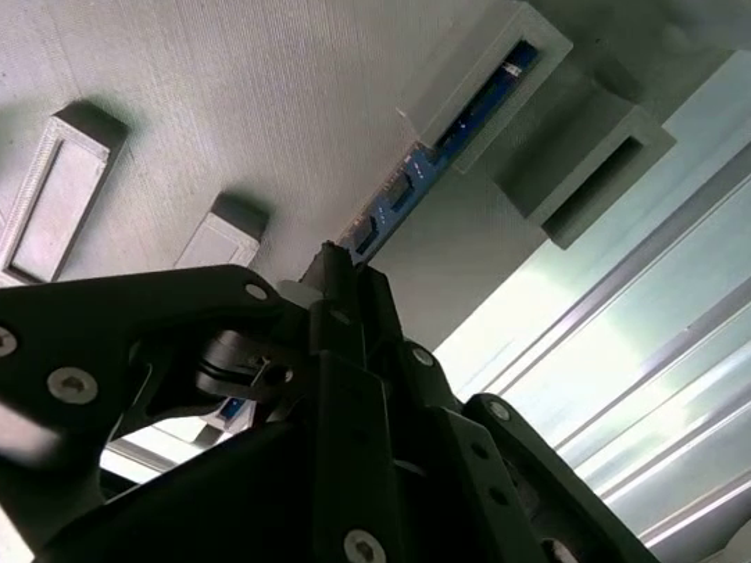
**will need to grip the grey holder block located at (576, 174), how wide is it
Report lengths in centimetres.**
2.2 cm or so.

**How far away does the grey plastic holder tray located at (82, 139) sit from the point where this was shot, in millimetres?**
Around 144 mm.

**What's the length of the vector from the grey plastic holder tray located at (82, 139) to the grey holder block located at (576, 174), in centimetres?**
About 12.6 cm, straight-line.

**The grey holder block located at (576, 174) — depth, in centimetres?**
13.3 cm or so.

